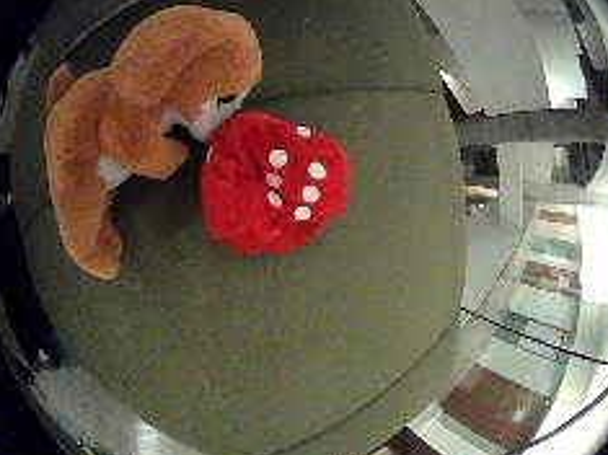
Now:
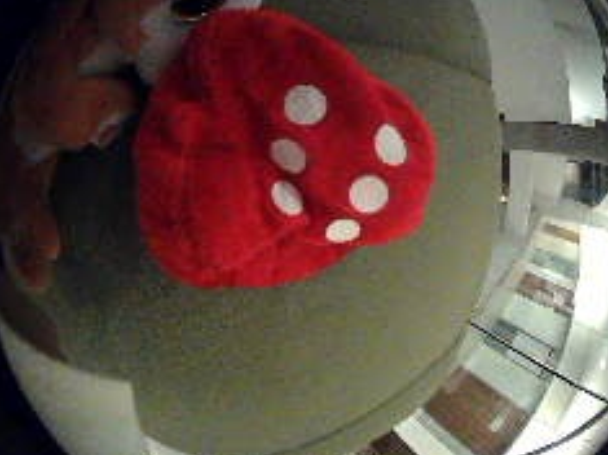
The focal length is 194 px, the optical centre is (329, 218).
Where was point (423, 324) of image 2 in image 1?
[404, 307]
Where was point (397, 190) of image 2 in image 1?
[324, 190]
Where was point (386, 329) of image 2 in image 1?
[368, 309]
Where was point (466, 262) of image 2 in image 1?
[437, 251]
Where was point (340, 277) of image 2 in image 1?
[319, 263]
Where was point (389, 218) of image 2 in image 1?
[323, 210]
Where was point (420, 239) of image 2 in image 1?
[380, 232]
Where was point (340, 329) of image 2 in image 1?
[326, 306]
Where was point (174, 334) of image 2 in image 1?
[204, 312]
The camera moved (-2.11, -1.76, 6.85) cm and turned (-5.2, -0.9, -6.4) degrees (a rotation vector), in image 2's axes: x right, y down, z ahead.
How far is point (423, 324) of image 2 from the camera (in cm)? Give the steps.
Same point in image 1: (404, 307)
Lens distortion: too large to triangulate
Depth: about 24.9 cm
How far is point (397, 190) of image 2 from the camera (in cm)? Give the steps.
Same point in image 1: (324, 190)
Lens distortion: small
With the camera's turn undone = (324, 190) rotated by (5.2, 0.9, 6.4) degrees = (331, 172)
Parallax in x = 331 - 397 = -66 px
Pixels from centre = 331 - 329 = 2 px
Depth = (focal length * move right - pixels from centre * move ahead) / parallax = (194 * (-2.11) - 2 * 6.85) / (-66) = (-409.34 - 13.7) / (-66) = -423.04 / (-66) = 6.4 cm
